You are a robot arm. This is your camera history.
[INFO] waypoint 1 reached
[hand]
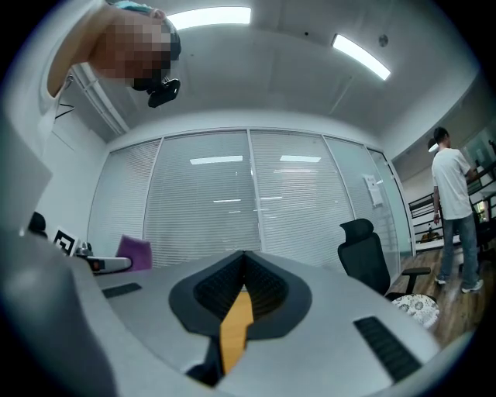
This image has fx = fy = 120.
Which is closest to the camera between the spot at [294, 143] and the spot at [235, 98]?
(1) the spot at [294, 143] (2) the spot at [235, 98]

(1) the spot at [294, 143]

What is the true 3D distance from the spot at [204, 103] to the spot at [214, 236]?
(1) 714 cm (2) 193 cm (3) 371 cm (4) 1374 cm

(2) 193 cm

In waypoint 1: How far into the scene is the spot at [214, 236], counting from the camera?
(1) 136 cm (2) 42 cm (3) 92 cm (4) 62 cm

(3) 92 cm

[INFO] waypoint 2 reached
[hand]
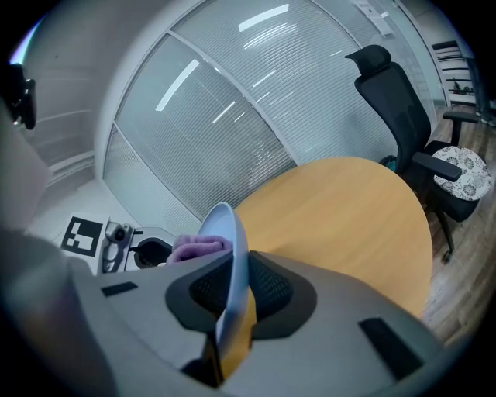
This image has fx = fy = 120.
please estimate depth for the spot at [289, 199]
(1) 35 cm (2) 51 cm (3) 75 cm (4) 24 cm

(2) 51 cm

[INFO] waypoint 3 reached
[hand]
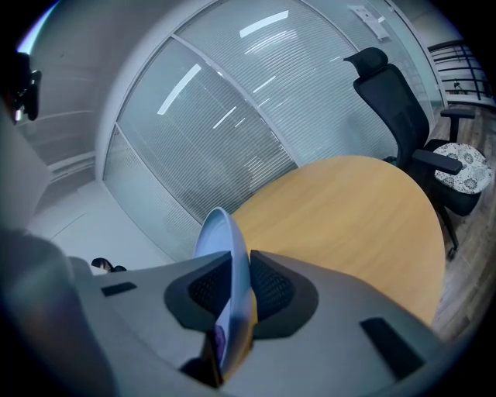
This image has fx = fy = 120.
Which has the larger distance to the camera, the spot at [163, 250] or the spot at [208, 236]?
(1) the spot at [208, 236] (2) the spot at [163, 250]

(2) the spot at [163, 250]

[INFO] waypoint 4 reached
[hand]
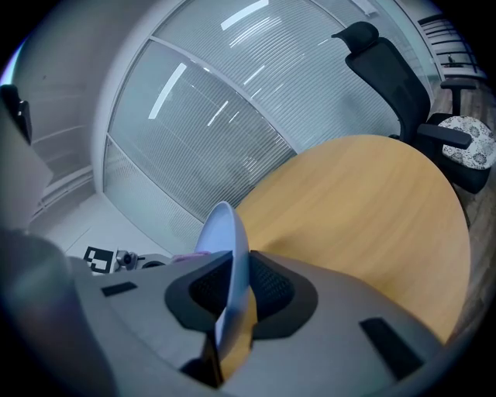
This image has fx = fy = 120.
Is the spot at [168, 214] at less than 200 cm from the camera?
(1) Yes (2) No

(1) Yes

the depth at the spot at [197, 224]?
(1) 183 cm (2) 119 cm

(2) 119 cm

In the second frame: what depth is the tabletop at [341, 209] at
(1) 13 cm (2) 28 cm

(2) 28 cm

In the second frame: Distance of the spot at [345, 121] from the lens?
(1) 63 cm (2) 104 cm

(1) 63 cm

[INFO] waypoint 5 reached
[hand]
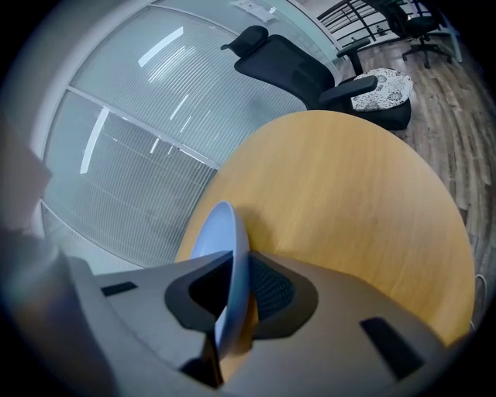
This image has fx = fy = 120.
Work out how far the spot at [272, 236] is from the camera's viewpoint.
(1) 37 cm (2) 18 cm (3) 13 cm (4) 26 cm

(3) 13 cm

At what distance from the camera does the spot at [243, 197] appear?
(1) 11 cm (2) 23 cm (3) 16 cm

(2) 23 cm

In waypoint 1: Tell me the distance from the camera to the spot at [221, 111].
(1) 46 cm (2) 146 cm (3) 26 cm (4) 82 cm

(2) 146 cm

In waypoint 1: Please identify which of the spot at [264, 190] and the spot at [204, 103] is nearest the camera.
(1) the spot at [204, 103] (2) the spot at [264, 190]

(2) the spot at [264, 190]

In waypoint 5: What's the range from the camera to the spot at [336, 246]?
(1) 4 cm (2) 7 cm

(2) 7 cm

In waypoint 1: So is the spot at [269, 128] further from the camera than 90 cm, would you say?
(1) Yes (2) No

(1) Yes

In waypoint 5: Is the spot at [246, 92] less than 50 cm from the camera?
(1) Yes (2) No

(2) No

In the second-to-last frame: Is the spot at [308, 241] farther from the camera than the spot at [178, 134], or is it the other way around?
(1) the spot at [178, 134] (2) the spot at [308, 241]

(1) the spot at [178, 134]

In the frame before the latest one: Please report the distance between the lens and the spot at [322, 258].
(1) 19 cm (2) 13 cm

(1) 19 cm

